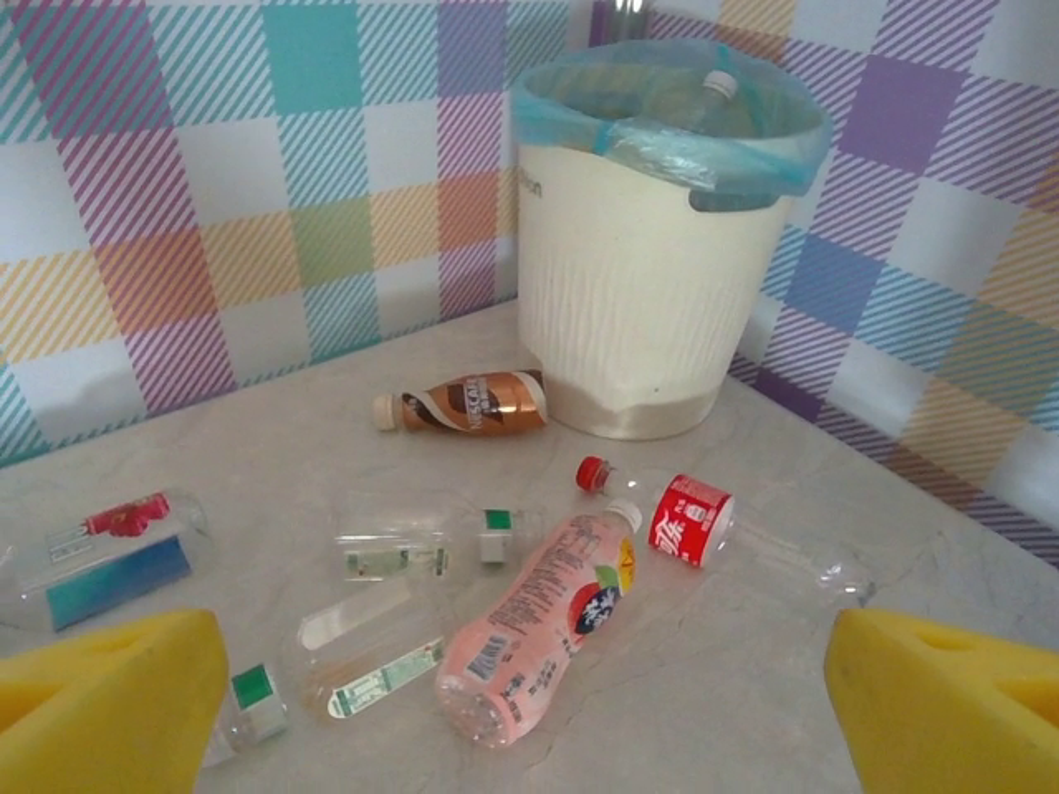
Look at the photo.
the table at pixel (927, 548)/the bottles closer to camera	the bottles
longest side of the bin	39.9 centimeters
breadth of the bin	22.7 centimeters
